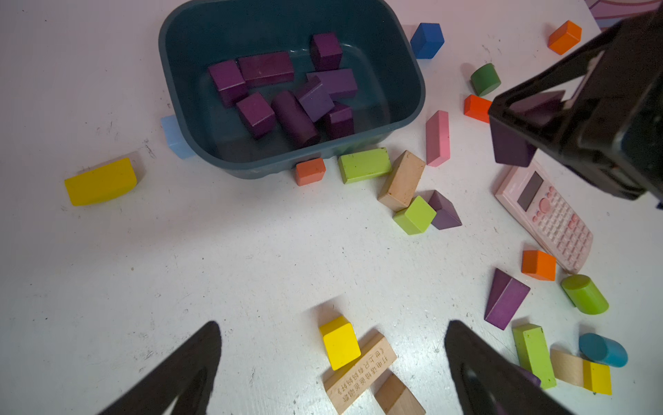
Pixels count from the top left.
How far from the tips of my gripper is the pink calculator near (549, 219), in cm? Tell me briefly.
Around 36.2 centimeters, I'd say.
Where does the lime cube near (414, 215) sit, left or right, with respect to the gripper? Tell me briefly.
My answer: right.
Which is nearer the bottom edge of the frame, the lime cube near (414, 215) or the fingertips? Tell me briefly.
The fingertips are closer to the bottom edge than the lime cube near (414, 215).
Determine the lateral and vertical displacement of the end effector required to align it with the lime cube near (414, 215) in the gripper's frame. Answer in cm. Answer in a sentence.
It's 9.0 centimeters right and 3.7 centimeters down in the gripper's frame.
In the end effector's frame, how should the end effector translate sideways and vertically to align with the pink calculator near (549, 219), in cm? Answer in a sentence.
It's 29.0 centimeters right and 6.9 centimeters down.
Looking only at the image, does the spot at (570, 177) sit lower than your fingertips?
No.
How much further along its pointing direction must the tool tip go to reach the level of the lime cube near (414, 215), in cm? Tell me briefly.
Estimated 16.0 centimeters.
